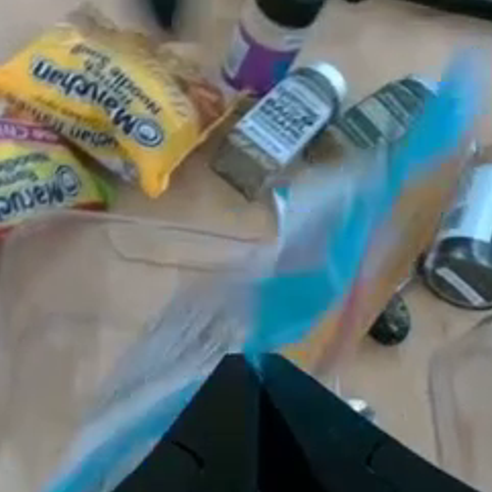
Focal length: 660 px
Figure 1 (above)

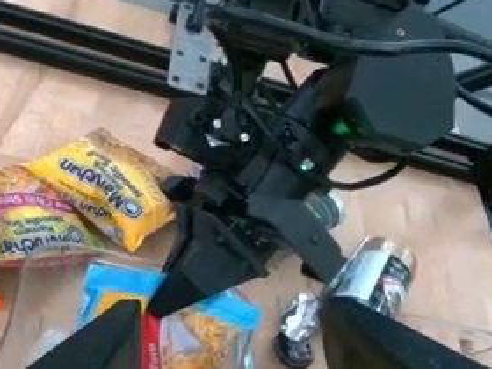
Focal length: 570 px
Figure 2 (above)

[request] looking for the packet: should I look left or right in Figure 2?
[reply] left
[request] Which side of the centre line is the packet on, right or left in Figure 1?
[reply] left
